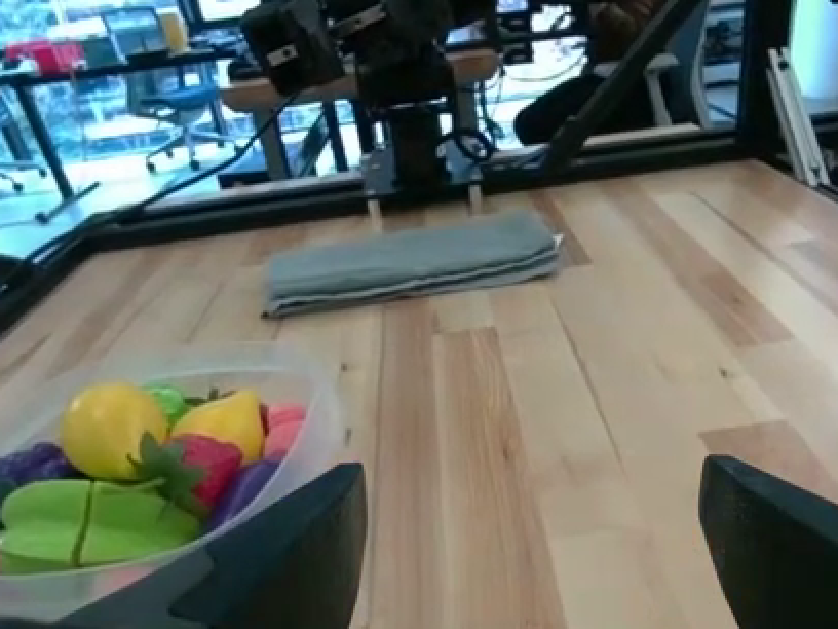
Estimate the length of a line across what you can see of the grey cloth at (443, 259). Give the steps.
True size ≈ 23.1 cm
Opposite edges: (267, 291), (554, 239)
Size in the image = √((554 − 267)² + (291 − 239)²) = 292 px
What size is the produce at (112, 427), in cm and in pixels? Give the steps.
True size ≈ 4.2 cm
Opposite edges: (82, 469), (140, 389)
Size in the image = √((140 − 82)² + (469 − 389)²) = 99 px
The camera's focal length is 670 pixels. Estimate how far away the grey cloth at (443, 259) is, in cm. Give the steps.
Depth = focal length × true size ÷ size in the image = 670 × 23.1 ÷ 292 = 53.0 cm
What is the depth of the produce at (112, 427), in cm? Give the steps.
Depth = focal length × true size ÷ size in the image = 670 × 4.2 ÷ 99 = 28.4 cm
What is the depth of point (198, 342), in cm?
49.2
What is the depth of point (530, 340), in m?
0.44
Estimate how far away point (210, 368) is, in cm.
36.7
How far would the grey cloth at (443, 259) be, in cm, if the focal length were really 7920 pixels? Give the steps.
Depth = focal length × true size ÷ size in the image = 7920 × 23.1 ÷ 292 = 626.5 cm
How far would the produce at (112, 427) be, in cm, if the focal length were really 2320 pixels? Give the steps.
Depth = focal length × true size ÷ size in the image = 2320 × 4.2 ÷ 99 = 98.4 cm
